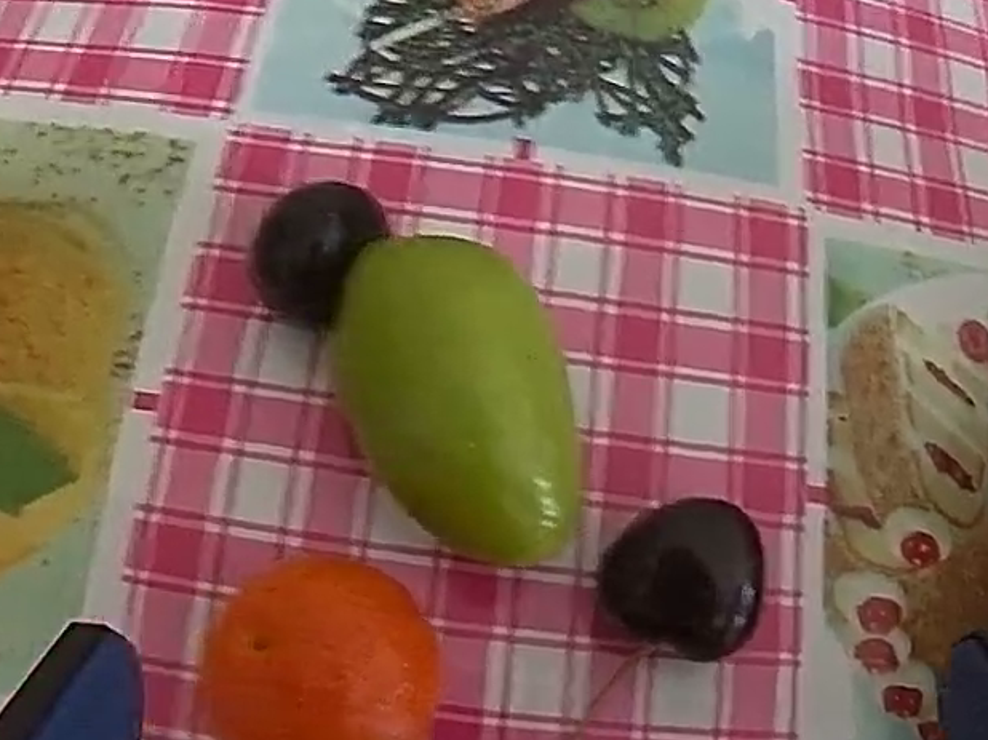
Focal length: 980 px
Would a person facing the camera need to reach to their left to get the small orange at pixel 320,662? -> no
With pixel x increasing to the right, is the image centre's x minus the small orange at pixel 320,662's x-coordinate negative or positive? -> positive
